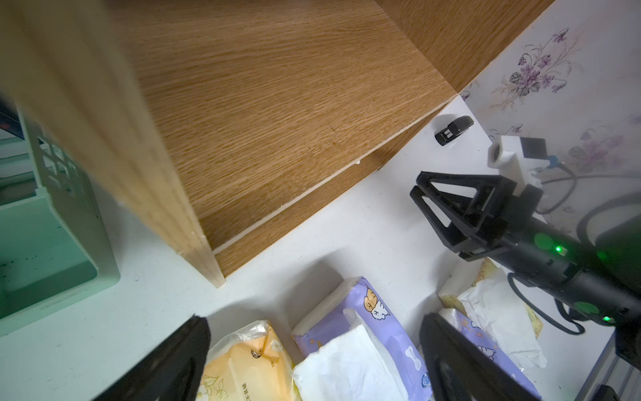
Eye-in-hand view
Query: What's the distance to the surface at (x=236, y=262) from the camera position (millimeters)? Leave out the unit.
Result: 266
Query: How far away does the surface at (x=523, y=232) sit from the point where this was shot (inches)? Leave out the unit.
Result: 8.7
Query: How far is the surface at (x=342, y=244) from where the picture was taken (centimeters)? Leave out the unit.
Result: 33.7
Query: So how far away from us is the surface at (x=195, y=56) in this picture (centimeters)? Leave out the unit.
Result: 17.1
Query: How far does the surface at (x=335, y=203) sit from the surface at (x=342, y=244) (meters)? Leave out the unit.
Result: 0.062
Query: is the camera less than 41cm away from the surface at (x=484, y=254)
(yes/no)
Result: yes
